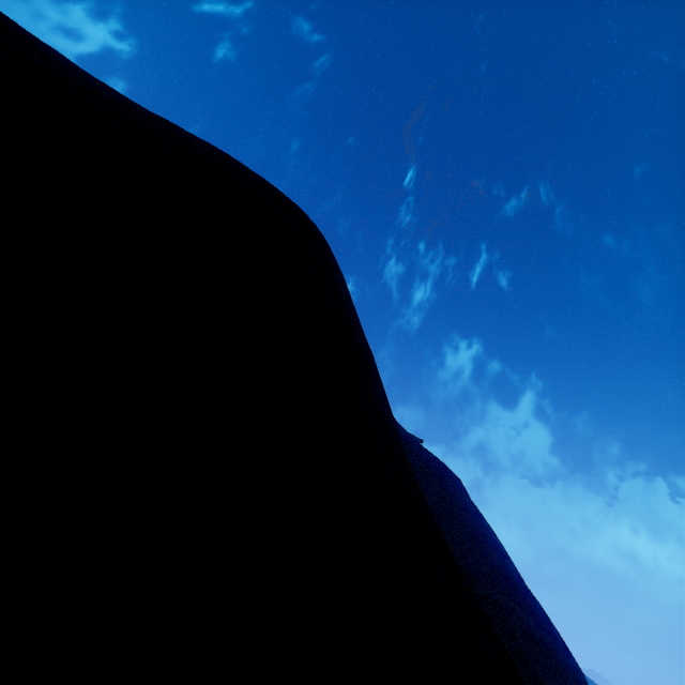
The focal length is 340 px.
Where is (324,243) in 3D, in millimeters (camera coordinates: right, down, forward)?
(-156, -873, 3021)

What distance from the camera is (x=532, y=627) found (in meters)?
13.3

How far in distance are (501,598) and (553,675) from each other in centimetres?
250

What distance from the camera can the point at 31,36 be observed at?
203cm

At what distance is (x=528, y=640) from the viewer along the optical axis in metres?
12.6

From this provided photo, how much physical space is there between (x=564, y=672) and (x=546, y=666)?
1.30 m

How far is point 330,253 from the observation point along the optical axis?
119 inches

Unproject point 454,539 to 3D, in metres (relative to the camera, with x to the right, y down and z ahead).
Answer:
(5.44, 9.60, 16.66)

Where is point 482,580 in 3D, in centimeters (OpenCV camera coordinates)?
(622, 1061, 1526)

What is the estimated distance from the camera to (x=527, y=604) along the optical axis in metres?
15.4

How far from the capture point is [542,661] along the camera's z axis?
484 inches

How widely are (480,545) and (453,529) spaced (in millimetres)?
1786

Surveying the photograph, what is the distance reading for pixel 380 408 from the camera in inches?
86.3

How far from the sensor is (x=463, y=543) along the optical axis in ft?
55.2

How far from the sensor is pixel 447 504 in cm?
1831
